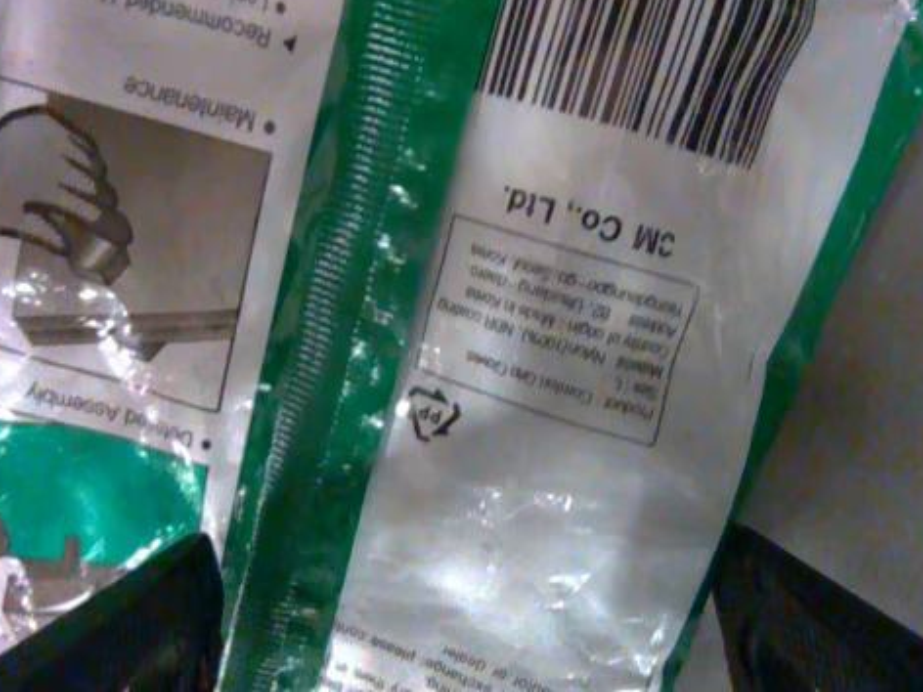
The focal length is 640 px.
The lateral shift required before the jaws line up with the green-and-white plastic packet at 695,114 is 2.9 cm to the right.
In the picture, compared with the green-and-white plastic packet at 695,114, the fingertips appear lower.
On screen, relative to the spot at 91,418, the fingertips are lower.
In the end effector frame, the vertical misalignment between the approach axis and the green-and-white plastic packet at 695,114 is 6.3 cm up.
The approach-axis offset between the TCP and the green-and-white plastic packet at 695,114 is 1.4 cm.
